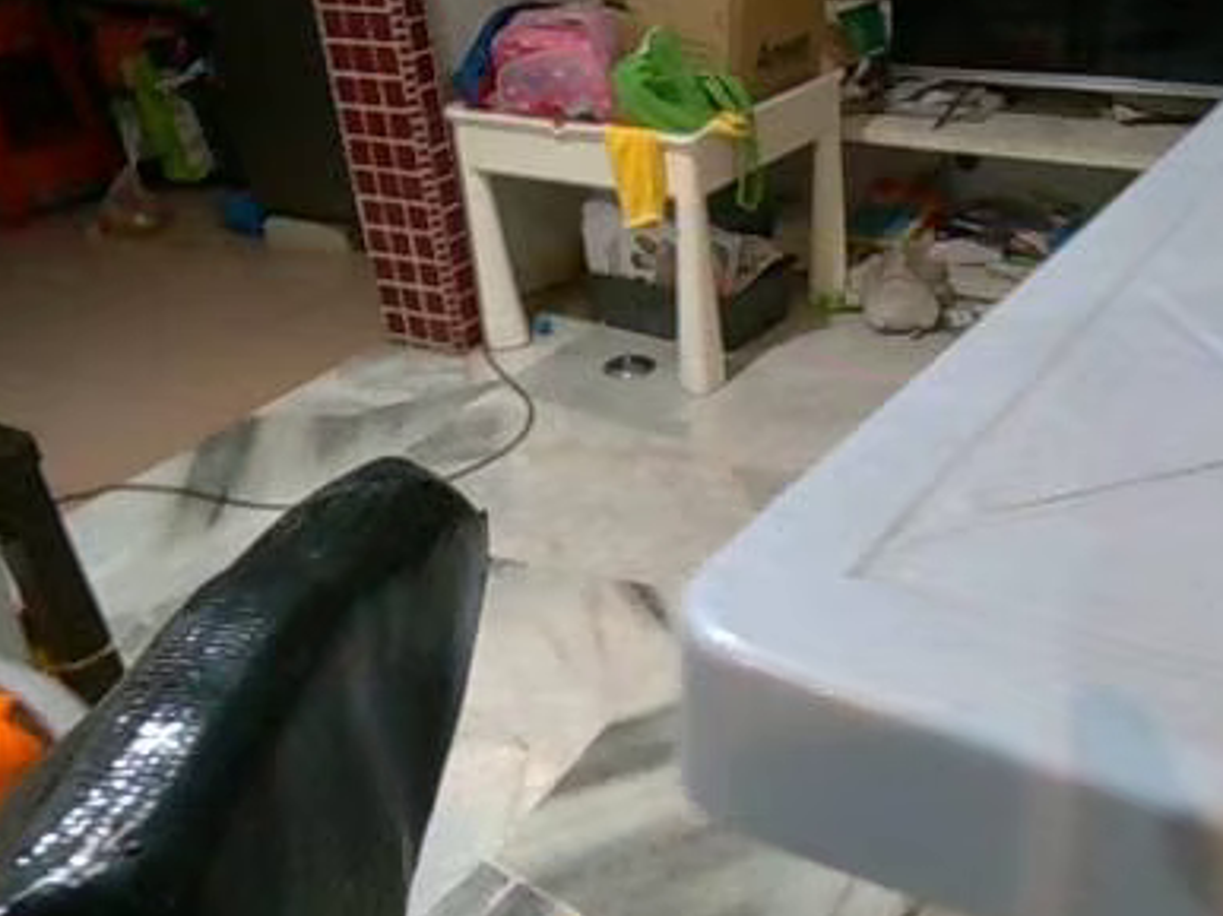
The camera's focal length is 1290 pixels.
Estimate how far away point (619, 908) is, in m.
1.102
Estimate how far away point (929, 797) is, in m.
0.207
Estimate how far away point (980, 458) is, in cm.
27.4
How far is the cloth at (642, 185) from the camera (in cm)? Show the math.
Physical size ≈ 13.0 cm
Edge pixels: (631, 127), (650, 223)
Apparent size = √((650 − 631)² + (223 − 127)²) = 98 px
Depth = focal length × physical size ÷ apparent size = 1290 × 13.0 ÷ 98 = 171.1 cm
